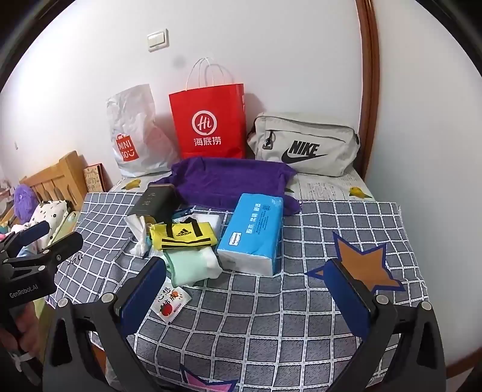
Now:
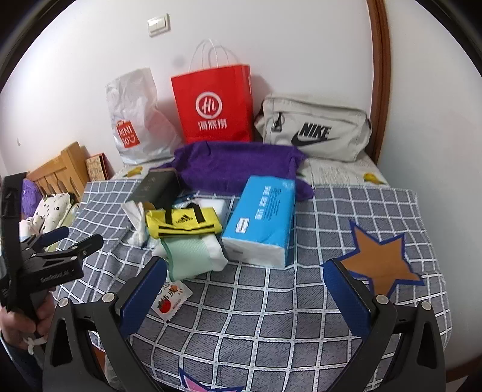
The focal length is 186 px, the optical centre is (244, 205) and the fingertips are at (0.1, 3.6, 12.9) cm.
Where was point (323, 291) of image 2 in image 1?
[306, 296]
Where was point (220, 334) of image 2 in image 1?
[216, 333]
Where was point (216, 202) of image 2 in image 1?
[211, 217]
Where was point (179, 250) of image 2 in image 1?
[180, 260]
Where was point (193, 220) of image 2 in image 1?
[191, 233]
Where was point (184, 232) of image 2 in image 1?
[184, 244]
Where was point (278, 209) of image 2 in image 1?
[266, 224]
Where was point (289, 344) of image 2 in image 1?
[276, 341]
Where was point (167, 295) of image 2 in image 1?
[169, 300]
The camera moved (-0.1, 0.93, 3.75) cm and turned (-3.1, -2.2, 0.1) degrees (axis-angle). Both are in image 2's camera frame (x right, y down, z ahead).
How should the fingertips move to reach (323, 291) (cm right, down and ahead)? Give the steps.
Same point in image 1: (306, 296)
Lens distortion: too large to triangulate
Depth by eye ≈ 20.8 cm
Right of the camera ≈ 10.3 cm
Down from the camera ≈ 11.3 cm
From the fingertips = (right, down, depth) − fingertips = (10.3, 11.3, 20.8) − (0.1, 3.6, 12.9) = (10.2, 7.7, 7.9) cm
Would the fingertips close on that exact spot? no
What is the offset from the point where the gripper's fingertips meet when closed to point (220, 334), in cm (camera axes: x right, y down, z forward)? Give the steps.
Same point in image 1: (216, 333)
Lens distortion: too large to triangulate
Depth by eye ≈ 18.3 cm
Right of the camera ≈ -3.0 cm
Down from the camera ≈ 15.6 cm
From the fingertips = (right, down, depth) − fingertips = (-3.0, 15.6, 18.3) − (0.1, 3.6, 12.9) = (-3.1, 12.0, 5.4) cm
Would the fingertips close on that exact spot? no
